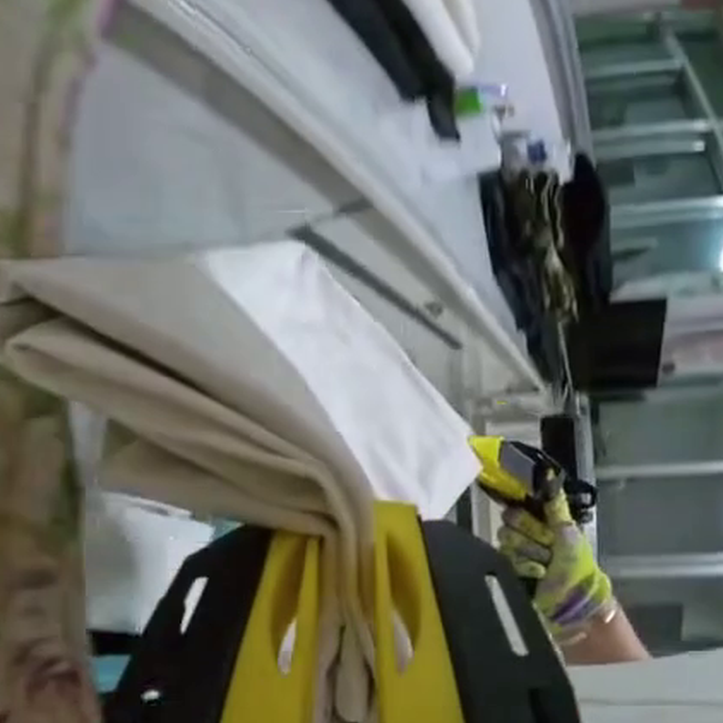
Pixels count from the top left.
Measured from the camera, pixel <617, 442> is 2.52 m away.
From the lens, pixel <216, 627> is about 0.07 m away.
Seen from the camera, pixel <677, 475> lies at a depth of 2.33 m.
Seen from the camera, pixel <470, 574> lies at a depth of 0.09 m.
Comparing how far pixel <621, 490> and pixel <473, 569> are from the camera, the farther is pixel <621, 490>.
